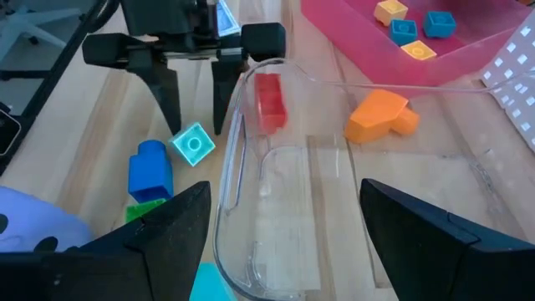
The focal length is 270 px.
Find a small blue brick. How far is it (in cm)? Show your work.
Position in the image: (192, 143)
Opposite edges: (180, 154), (206, 132)
Size in the image = √((206 - 180)² + (154 - 132)²) = 34 px
True size ≈ 3.3 cm
Distance from the camera = focal length · true size / size in the image = 270 · 3.3 / 34 = 26.2 cm
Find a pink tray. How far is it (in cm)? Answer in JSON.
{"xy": [489, 19], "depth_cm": 35.2}
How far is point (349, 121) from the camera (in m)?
0.283
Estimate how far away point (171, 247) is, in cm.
7.1
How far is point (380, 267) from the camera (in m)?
0.227
